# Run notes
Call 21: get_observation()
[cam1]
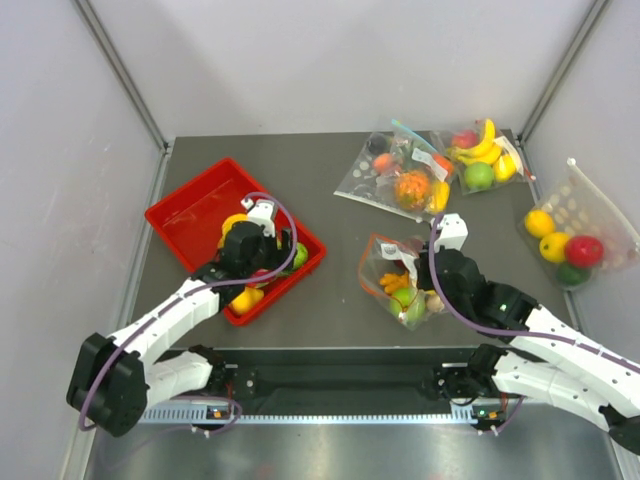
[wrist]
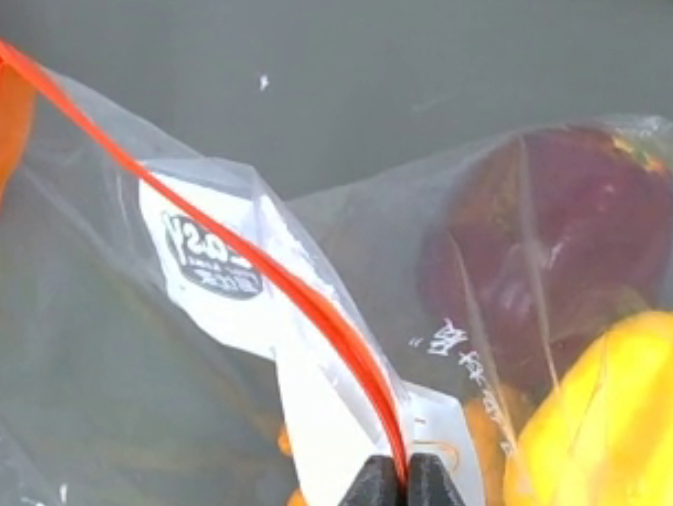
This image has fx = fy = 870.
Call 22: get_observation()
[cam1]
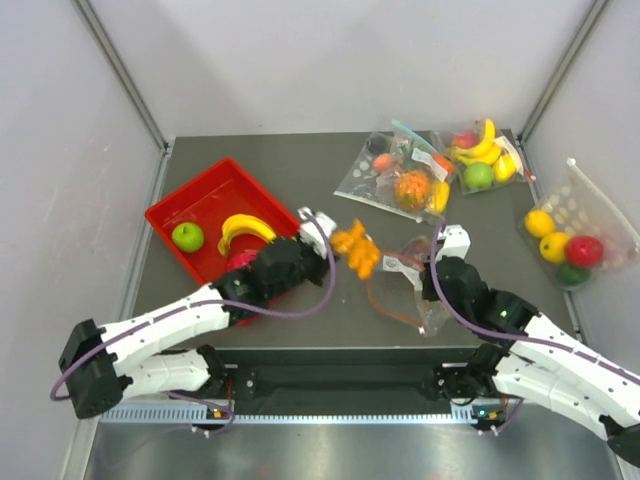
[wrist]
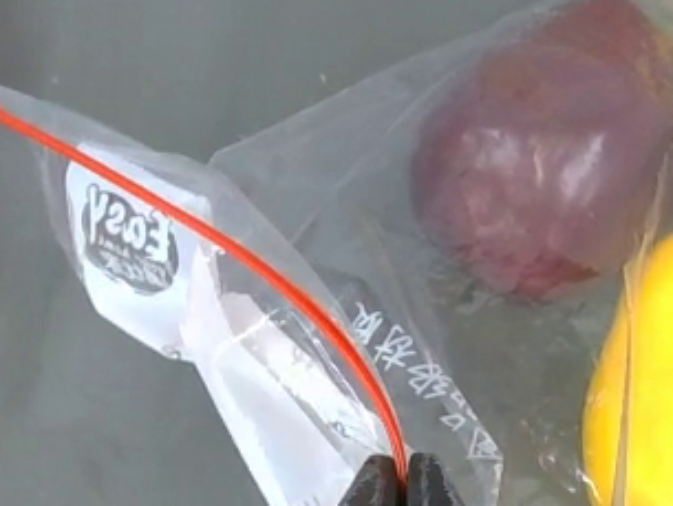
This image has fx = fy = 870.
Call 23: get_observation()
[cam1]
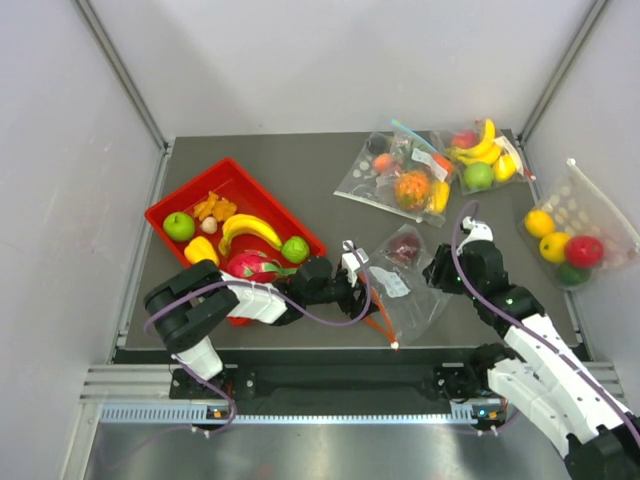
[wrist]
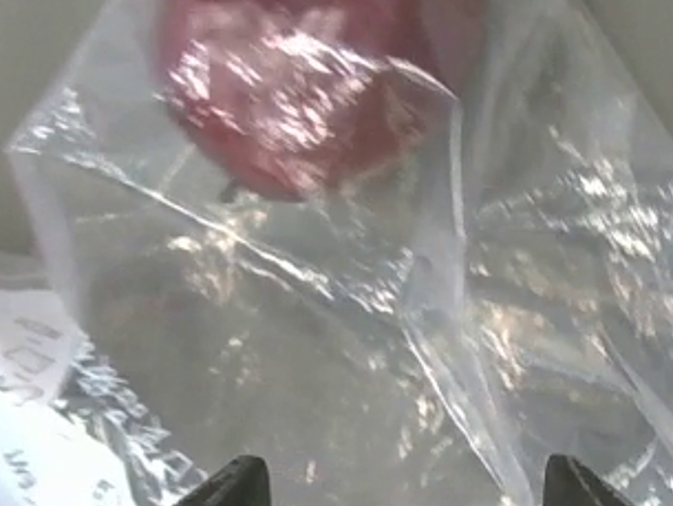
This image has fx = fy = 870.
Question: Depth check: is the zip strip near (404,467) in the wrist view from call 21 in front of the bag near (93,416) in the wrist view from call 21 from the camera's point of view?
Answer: Yes.

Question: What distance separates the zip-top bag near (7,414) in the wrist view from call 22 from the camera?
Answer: About 31.0 cm.

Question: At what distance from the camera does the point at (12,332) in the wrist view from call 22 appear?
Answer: About 31.7 cm.

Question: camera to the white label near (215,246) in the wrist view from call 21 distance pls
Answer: About 18.4 cm.

